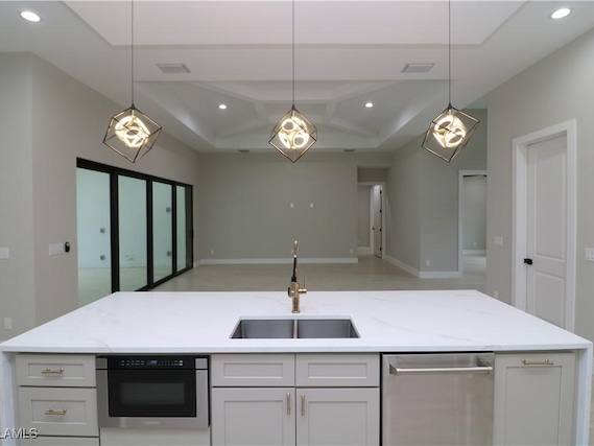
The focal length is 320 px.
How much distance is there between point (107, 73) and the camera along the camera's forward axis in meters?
3.69

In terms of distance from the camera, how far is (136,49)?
3162 mm

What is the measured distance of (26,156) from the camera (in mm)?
3193

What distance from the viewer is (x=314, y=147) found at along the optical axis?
8067 mm

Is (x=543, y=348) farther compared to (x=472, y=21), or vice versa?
(x=472, y=21)

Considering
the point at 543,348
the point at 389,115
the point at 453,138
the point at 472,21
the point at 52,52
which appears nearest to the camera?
the point at 543,348

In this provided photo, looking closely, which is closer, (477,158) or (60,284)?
(60,284)

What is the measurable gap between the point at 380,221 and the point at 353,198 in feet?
7.17

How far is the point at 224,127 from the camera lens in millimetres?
7343

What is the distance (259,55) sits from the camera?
10.7 feet

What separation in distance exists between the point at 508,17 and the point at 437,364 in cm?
272

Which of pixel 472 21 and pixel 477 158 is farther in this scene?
pixel 477 158

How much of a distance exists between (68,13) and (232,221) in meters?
6.35

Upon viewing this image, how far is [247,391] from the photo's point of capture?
1454mm

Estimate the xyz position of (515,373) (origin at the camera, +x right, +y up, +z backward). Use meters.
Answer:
(1.00, -0.69, -1.46)

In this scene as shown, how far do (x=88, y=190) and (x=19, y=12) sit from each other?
2108mm

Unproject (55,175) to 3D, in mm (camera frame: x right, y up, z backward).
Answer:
(-2643, 515, -3523)

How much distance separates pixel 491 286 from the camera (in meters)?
4.28

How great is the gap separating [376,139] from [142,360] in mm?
7281

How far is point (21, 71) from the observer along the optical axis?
3.19 m

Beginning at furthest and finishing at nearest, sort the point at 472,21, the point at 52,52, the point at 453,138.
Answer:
the point at 52,52
the point at 472,21
the point at 453,138

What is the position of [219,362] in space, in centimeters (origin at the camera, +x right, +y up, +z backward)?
(-35, -64, -145)

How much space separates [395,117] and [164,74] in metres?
4.38
